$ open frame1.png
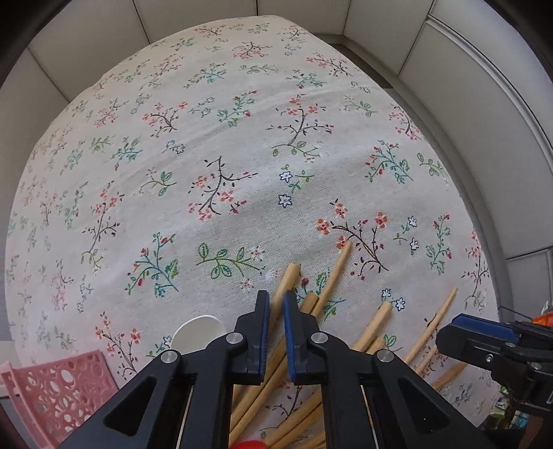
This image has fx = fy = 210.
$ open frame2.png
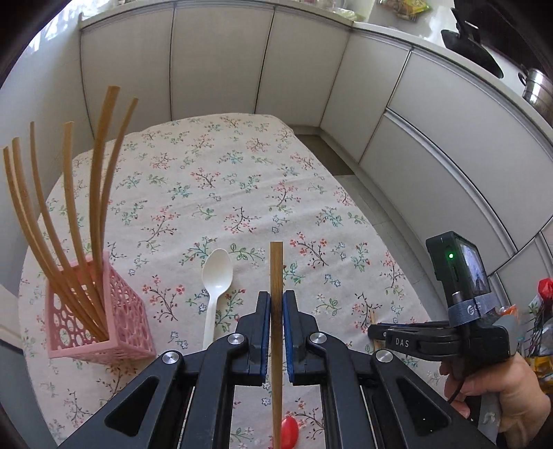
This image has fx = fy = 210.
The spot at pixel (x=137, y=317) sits 169 mm from the camera.
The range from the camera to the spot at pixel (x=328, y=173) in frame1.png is 150 mm.
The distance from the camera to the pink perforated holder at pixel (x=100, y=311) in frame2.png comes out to 131 mm.
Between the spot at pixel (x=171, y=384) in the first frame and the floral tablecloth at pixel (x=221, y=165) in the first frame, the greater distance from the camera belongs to the floral tablecloth at pixel (x=221, y=165) in the first frame.
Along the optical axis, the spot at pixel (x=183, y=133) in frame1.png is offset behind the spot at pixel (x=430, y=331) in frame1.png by 35 mm.
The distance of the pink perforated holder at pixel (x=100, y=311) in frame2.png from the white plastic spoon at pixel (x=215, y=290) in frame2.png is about 128 mm.
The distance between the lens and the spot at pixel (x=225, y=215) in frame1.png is 142 mm.
